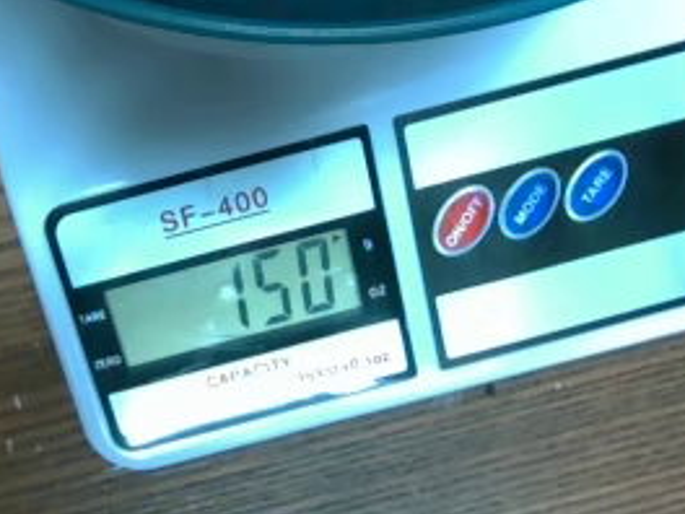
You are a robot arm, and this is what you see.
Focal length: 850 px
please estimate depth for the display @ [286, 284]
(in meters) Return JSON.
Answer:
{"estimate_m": 0.179}
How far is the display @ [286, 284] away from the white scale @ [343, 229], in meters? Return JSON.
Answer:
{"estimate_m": 0.017}
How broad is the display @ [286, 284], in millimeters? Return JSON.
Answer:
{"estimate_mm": 17}
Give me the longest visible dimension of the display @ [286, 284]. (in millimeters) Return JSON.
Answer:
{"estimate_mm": 52}
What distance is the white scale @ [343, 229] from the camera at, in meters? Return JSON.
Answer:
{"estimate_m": 0.176}
